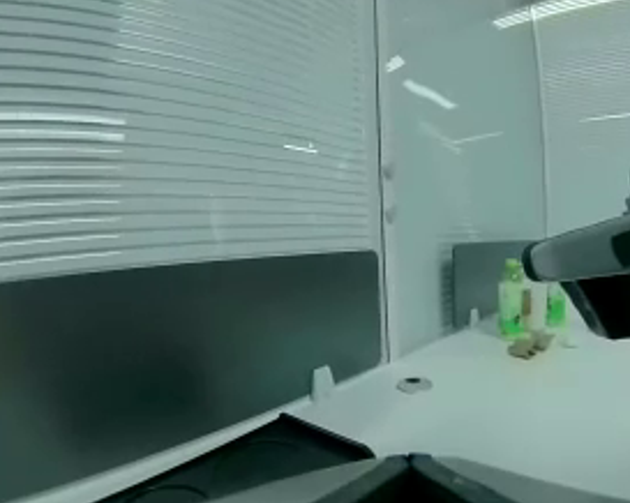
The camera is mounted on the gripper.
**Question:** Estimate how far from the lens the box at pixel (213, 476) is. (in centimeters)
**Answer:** Depth: 28.5 centimeters.

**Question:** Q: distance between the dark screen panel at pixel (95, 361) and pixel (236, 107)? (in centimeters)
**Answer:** Roughly 40.1 centimeters in a straight line.

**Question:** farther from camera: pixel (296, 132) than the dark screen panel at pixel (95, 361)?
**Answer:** yes

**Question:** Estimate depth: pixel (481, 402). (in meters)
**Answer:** I'd estimate 0.489 meters.

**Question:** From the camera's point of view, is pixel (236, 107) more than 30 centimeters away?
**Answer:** yes

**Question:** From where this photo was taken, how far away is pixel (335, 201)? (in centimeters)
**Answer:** Looks like 66.0 centimeters.

